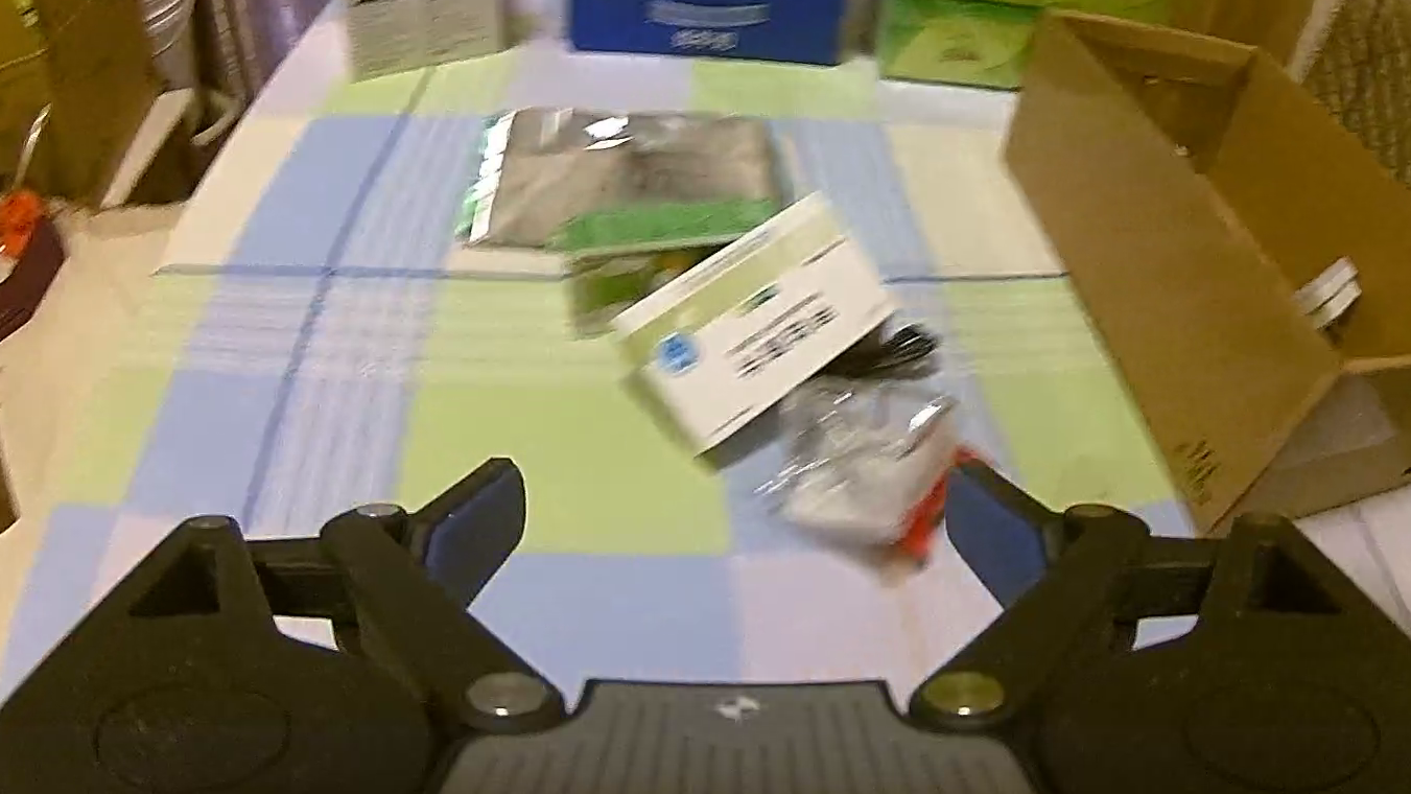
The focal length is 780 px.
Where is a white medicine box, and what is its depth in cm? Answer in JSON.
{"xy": [754, 326], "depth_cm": 34.6}
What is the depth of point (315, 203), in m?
0.442
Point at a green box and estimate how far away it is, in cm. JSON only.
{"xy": [638, 240], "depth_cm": 37.4}
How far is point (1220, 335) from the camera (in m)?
0.316
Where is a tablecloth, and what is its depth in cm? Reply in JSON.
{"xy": [254, 346], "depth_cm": 35.6}
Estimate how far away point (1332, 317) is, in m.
0.388
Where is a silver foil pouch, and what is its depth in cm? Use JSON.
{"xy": [630, 172], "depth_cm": 42.1}
